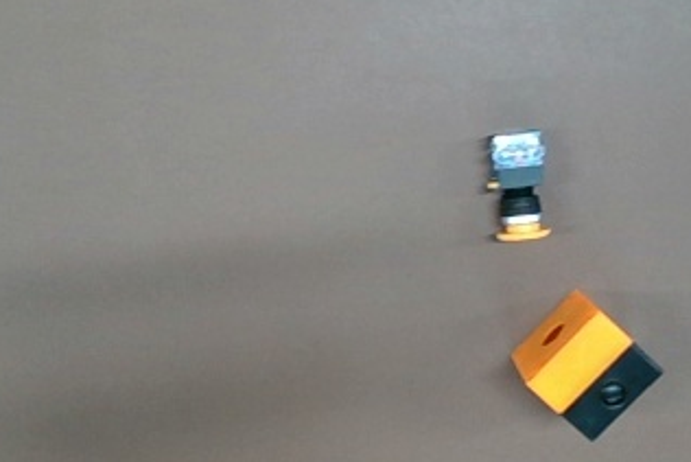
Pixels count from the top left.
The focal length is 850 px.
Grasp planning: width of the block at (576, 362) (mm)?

Around 88 millimetres.

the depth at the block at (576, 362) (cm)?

Around 57.7 centimetres.

